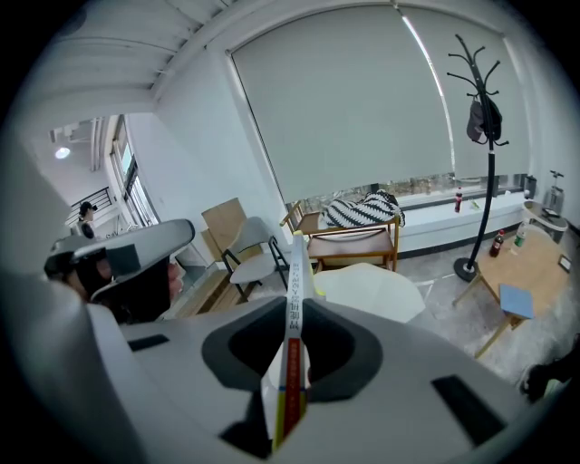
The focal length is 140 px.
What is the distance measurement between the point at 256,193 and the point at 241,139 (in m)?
0.518

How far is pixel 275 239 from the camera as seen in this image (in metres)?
1.147

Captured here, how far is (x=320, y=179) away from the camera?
4.015 ft

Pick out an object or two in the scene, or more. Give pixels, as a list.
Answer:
- thin white-and-yellow paperback book [296, 281]

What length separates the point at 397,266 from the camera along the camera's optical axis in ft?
3.711

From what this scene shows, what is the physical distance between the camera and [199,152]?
118.9cm

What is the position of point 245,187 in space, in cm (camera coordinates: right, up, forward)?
(-46.1, 42.8, 124.6)

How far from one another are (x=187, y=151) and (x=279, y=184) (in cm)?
118.2

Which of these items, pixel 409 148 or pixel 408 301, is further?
pixel 409 148

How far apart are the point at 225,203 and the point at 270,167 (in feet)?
2.035

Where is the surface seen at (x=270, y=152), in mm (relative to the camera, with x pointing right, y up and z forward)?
(-219, 770, 1220)

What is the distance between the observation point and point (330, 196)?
143.0cm

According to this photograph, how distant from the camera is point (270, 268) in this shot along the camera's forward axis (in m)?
1.059

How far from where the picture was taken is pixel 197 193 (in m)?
1.451

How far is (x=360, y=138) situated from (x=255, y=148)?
92.2 centimetres

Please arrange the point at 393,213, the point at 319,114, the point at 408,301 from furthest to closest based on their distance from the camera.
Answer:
the point at 319,114, the point at 393,213, the point at 408,301

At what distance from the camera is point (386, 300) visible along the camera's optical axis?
57.3cm

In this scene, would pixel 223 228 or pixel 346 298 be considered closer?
pixel 346 298
